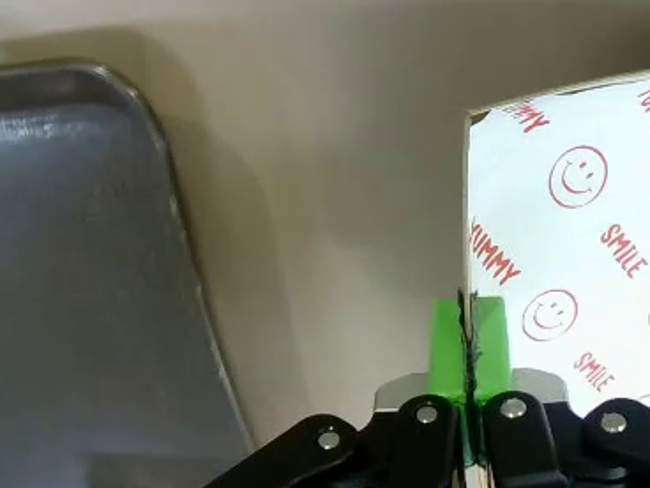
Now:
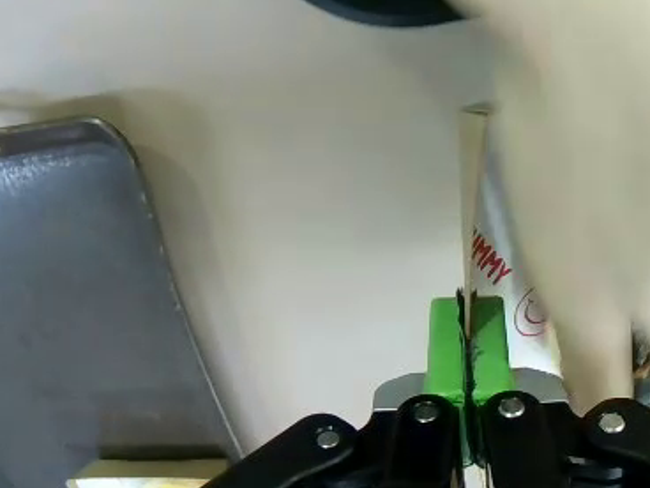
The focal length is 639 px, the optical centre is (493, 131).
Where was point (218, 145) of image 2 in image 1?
[298, 121]
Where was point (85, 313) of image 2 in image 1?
[70, 354]
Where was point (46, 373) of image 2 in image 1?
[16, 422]
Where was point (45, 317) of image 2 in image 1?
[12, 351]
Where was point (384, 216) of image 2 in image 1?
hidden
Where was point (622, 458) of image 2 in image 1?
on the gripper
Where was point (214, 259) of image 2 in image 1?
[274, 295]
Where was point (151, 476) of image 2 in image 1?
out of view
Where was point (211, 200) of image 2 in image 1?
[277, 207]
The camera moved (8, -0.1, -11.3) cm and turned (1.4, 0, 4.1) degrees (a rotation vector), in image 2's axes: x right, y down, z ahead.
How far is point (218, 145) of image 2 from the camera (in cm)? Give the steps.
Same point in image 1: (298, 121)
Lens distortion: too large to triangulate
Estimated depth ≈ 31.0 cm
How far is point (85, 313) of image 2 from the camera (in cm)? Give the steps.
Same point in image 1: (70, 354)
Lens distortion: too large to triangulate
Estimated depth ≈ 32.2 cm
